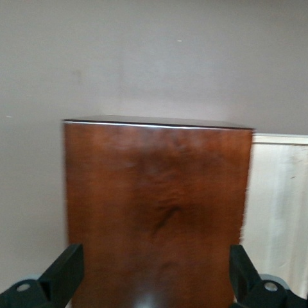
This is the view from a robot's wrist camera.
Prompt: distance camera the box seen at 158,205
[cm] Return JSON.
Response: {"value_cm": 35.1}

Prompt: what is distance between the box seen at 158,205 and the tray seen at 292,205
[cm] Return JSON.
Response: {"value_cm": 26.3}

Prompt: The tray seen at 292,205 — depth, in cm? Return JSON.
Response: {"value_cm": 43.6}

Prompt: Please tell me whether pixel 182,134 or pixel 85,297 is farther from the camera. Return JSON.
Response: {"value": "pixel 85,297"}

Prompt: From the camera, how far is pixel 144,60, in cm? Return JSON.
Response: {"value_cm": 51.8}

Prompt: What distance is pixel 91,75 from the camera at, in cm? Return JSON.
Response: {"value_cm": 52.9}

Prompt: How far away from the viewer does pixel 285,150 sit, in cm? Return JSON.
Response: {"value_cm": 41.8}

